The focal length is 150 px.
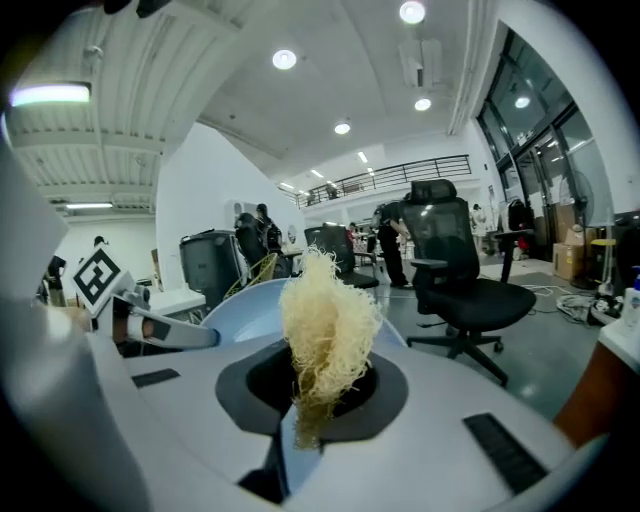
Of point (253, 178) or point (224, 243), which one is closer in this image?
point (224, 243)

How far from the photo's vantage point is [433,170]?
3.97m

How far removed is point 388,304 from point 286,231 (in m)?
3.29

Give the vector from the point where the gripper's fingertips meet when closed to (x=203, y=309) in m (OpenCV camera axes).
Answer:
(-0.816, 0.335, 0.785)

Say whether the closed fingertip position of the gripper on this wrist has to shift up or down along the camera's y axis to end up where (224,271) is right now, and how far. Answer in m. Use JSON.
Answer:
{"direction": "down", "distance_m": 0.120}

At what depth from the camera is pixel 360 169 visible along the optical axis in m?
5.67

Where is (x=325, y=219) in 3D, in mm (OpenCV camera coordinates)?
(282, -1527, 6360)

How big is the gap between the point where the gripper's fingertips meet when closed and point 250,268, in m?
1.45

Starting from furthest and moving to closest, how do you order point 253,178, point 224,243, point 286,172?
1. point 286,172
2. point 253,178
3. point 224,243

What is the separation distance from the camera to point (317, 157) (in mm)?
5894

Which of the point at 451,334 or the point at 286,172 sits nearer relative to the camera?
the point at 451,334

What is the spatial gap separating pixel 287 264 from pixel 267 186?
3.09m

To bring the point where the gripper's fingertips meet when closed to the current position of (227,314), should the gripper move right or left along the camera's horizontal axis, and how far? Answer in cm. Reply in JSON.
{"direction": "left", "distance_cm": 11.4}

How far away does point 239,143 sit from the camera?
4.81m

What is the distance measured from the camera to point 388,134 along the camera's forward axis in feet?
14.34

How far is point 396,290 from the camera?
6.604ft

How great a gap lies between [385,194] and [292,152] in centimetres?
455.5

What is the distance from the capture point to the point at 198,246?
51.88 inches

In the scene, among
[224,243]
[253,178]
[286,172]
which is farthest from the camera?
[286,172]

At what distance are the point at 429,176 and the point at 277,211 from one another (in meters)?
5.05

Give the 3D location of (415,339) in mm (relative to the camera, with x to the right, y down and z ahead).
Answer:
(628, 549, 810)

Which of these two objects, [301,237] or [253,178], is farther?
[301,237]

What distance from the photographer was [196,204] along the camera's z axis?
205.7 centimetres

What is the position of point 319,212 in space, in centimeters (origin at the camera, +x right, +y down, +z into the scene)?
(2.6, -186.4, 645.5)

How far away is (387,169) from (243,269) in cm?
571.4

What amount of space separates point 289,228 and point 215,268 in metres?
3.04

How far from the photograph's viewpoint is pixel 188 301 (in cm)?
80.0
